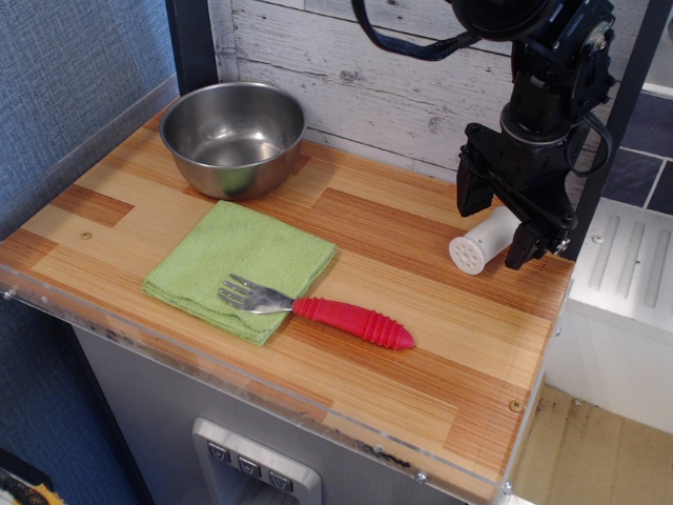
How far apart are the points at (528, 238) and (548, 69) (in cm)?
10.7
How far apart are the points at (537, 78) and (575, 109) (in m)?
0.027
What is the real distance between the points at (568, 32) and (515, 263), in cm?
17.7
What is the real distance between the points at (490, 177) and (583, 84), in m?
0.112
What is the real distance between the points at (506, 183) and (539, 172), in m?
0.022
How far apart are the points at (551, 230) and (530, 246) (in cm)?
1.6
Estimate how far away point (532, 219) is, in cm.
40.8
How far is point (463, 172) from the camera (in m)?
0.442
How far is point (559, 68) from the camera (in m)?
0.345
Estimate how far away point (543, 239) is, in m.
0.404
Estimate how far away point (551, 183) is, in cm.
40.2
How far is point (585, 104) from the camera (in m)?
0.348
